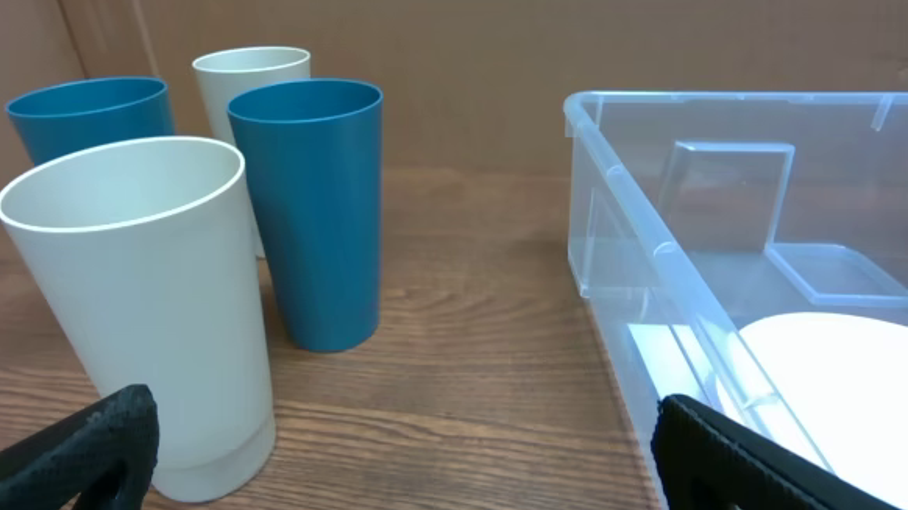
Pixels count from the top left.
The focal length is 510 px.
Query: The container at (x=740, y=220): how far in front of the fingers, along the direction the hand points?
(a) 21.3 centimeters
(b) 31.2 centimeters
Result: b
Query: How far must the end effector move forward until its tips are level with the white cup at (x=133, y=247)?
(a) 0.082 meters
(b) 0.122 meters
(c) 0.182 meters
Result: a
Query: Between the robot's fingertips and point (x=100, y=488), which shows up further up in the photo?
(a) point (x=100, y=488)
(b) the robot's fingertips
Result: b
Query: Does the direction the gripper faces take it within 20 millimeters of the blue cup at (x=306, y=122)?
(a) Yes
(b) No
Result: b
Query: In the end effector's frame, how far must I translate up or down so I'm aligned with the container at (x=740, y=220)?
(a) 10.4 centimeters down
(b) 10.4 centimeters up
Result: a
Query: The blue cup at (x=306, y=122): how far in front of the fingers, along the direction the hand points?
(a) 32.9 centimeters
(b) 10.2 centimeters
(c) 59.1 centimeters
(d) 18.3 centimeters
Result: d
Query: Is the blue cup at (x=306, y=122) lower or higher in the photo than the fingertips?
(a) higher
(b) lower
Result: a
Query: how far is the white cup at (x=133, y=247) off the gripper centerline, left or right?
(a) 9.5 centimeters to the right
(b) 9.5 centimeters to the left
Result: b
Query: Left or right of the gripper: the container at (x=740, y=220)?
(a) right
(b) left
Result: a
